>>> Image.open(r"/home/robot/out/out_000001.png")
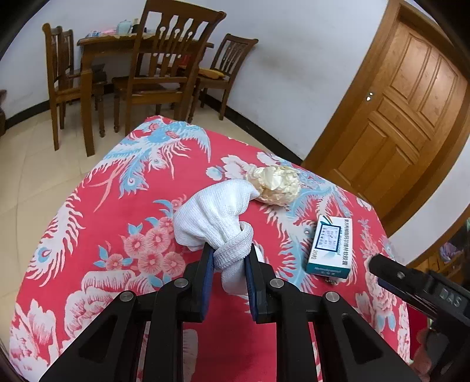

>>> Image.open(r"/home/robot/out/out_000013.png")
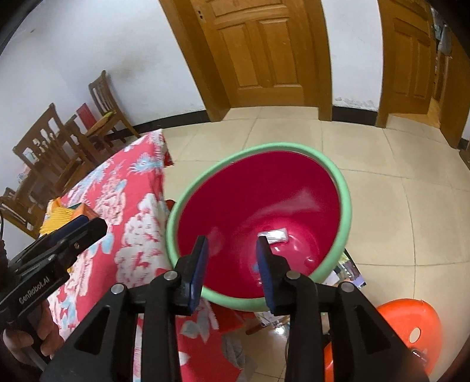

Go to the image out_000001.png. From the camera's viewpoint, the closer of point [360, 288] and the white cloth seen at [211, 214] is the white cloth seen at [211, 214].
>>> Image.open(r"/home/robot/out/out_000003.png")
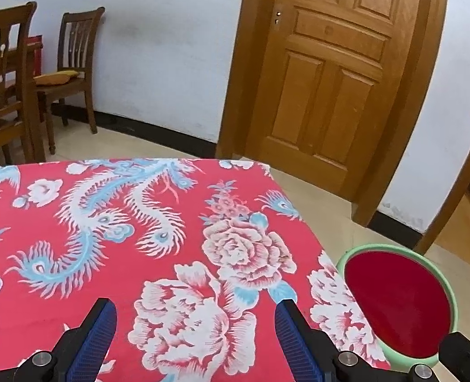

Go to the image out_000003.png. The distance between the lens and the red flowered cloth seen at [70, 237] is 0.286 metres.
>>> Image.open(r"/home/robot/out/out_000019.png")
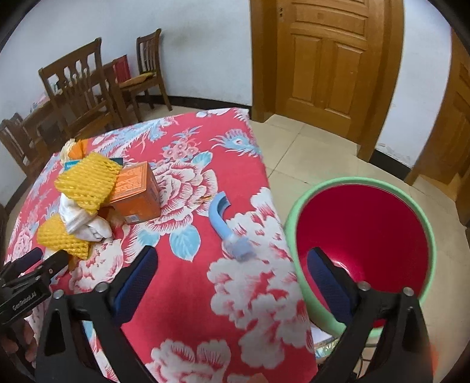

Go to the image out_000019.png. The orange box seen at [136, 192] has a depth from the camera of 0.159 metres.
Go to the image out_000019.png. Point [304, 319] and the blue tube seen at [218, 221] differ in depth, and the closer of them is point [304, 319].
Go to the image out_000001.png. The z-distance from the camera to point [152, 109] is 1.493 metres.
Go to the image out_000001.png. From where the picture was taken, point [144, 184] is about 0.186 metres away.
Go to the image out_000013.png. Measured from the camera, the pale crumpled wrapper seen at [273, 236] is 0.424 metres away.
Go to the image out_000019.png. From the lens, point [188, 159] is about 0.257 metres away.
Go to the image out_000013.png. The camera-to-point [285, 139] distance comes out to 1.110 metres.
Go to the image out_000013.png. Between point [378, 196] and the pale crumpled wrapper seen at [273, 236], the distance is 0.676 metres.
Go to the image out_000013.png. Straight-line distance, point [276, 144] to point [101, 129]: 1.789 metres.
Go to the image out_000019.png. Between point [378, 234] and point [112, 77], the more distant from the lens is point [112, 77].
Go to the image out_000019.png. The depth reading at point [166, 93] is 1.720 metres.
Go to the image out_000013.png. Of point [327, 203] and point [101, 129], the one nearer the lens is point [327, 203].
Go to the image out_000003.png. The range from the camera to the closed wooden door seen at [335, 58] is 1.350 metres.
